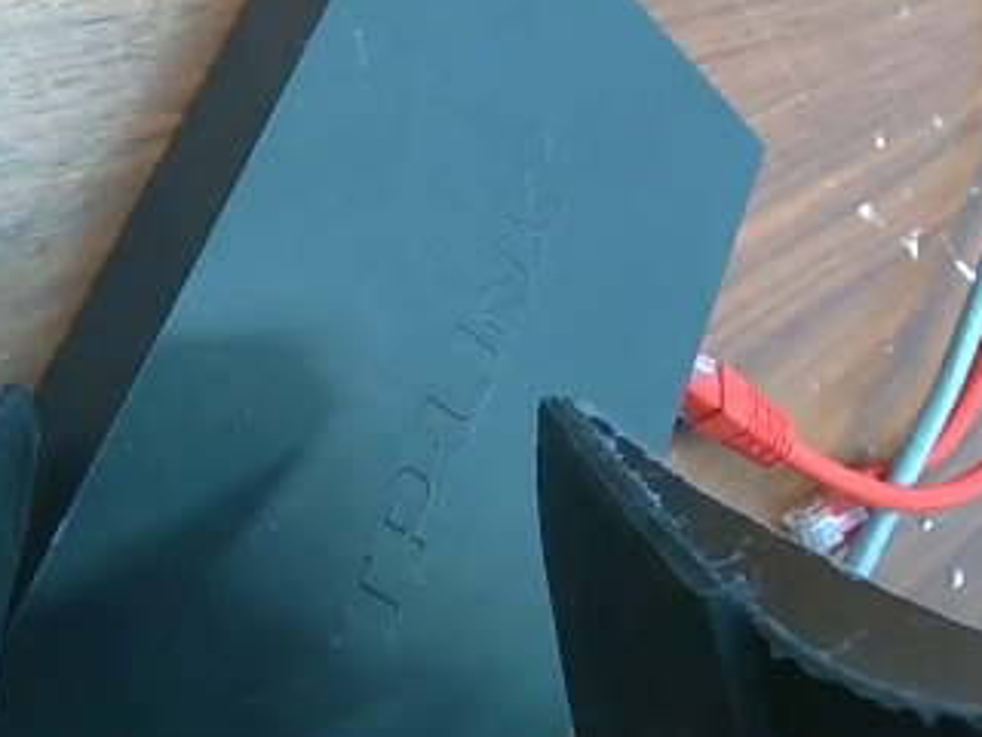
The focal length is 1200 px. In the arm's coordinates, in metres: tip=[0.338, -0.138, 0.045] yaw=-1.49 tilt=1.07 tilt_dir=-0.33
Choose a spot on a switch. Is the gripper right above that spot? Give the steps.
Switch: at (483, 87)
Going straight down, the gripper lands at: (253, 416)
Gap right in the image ≈ 0.042 m
Gap up in the image ≈ 0.048 m
Image right, in the arm's axes = (cos(yaw), sin(yaw)) = (cos(-1.49), sin(-1.49)) = (0.081, -0.997)
Image up, in the arm's axes = (-sin(yaw), cos(yaw)) = (0.997, 0.081)
Move = gap right · image right + gap up · image up = 0.042 · (0.081, -0.997) + 0.048 · (0.997, 0.081) = (0.051, -0.038) m
New position = tip + move = (0.338, -0.138) + (0.051, -0.038) = (0.389, -0.176) m
Length of the move = √(0.051² + (-0.038)²) = 0.064 m
Lined up (within 0.02 m)? 0.064 ≥ 0.02, so no
